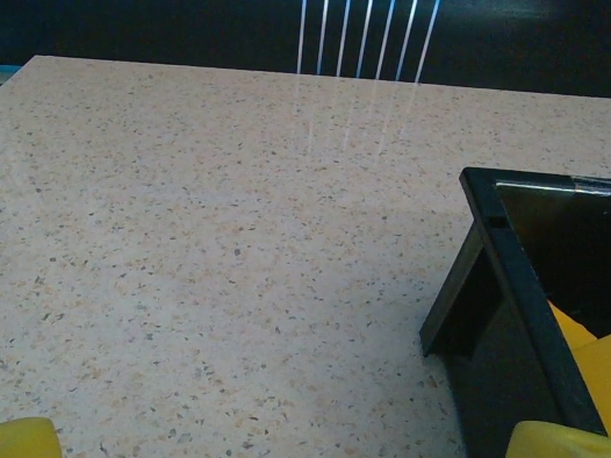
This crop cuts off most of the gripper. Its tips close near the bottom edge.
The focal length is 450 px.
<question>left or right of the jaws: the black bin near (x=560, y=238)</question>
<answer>Right.</answer>
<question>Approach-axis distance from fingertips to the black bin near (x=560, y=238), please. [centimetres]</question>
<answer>Approximately 11.2 centimetres.</answer>
